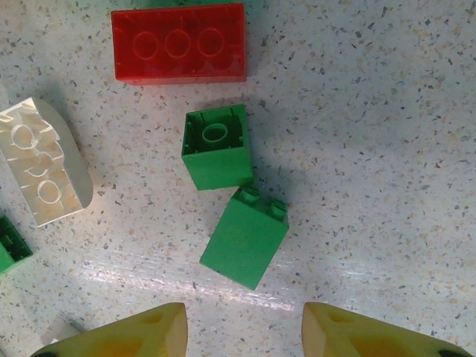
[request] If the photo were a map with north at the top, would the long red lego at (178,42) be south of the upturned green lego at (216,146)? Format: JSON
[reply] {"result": "no"}
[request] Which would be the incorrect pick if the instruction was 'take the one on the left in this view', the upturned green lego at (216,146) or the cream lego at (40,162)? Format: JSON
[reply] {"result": "the upturned green lego"}
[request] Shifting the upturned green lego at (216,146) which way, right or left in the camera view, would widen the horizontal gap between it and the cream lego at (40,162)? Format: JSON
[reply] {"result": "right"}
